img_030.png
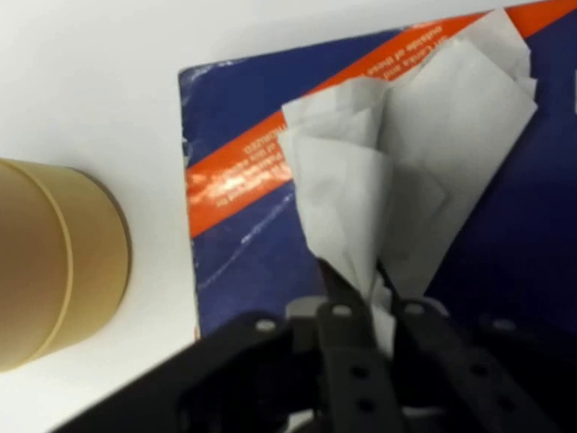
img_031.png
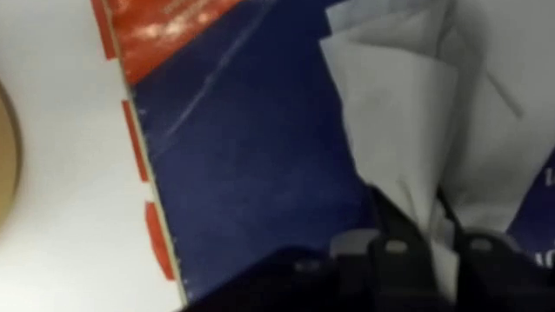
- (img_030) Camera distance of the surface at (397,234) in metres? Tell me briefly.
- 0.169m.
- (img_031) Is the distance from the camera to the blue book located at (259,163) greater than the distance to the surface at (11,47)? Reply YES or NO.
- NO
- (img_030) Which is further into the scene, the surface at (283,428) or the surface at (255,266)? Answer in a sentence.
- I think the surface at (255,266).
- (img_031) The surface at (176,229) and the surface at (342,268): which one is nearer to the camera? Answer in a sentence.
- I'd say the surface at (342,268).
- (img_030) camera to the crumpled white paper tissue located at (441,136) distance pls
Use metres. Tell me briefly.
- Around 0.170m.
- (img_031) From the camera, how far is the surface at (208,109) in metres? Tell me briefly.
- Looks like 0.175m.
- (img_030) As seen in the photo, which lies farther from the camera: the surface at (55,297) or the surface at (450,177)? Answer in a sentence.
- That's the surface at (55,297).
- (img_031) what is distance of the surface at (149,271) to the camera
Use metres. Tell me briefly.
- 0.227m.
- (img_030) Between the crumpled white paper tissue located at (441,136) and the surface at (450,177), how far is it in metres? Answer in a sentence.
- The distance is about 0.013m.
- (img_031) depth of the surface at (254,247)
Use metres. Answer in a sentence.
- I'd say 0.181m.
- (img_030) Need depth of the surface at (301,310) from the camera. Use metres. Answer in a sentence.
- The surface at (301,310) sits about 0.158m away.
